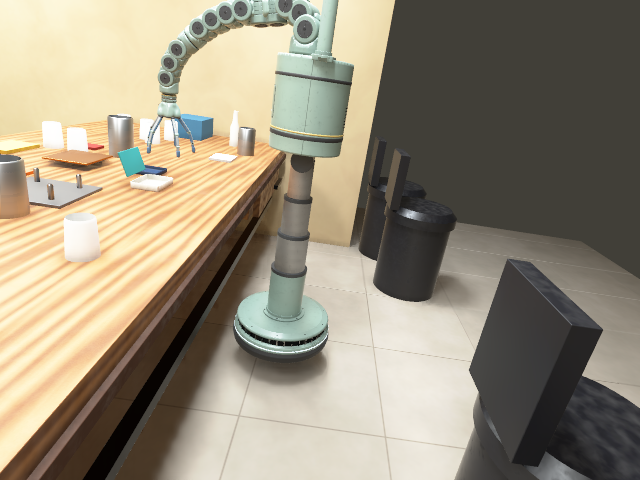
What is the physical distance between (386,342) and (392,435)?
650 millimetres

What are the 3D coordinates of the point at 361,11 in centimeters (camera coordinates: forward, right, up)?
(284.1, 29.4, 161.7)

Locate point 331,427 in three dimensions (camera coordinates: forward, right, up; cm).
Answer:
(163.6, 4.7, -76.4)

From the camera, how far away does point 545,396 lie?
78.8cm

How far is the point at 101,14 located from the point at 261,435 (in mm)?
3077

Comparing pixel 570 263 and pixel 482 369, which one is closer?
pixel 482 369

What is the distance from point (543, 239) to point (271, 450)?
419.5cm

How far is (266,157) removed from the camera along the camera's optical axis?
264.9cm

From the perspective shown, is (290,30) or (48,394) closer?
(48,394)

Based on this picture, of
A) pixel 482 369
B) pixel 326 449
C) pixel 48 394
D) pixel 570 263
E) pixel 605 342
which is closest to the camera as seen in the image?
pixel 48 394

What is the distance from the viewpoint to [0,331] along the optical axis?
0.743 meters

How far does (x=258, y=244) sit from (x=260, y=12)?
79.57 inches

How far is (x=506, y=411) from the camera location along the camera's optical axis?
0.902 meters

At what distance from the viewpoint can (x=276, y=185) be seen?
2844 millimetres

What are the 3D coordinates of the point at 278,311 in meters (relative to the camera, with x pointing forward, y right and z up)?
(1.813, -0.187, -0.323)

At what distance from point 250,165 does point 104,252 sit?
4.469ft

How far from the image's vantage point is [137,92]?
310.4 centimetres

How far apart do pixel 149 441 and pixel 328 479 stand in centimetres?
66.0

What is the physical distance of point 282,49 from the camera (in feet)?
9.682

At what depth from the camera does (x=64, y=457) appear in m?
0.619

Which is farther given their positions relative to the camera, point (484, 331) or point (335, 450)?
point (335, 450)

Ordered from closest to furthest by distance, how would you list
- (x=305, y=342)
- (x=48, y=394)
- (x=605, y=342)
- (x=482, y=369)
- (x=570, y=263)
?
(x=48, y=394), (x=482, y=369), (x=305, y=342), (x=605, y=342), (x=570, y=263)

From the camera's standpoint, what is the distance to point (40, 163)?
5.830ft
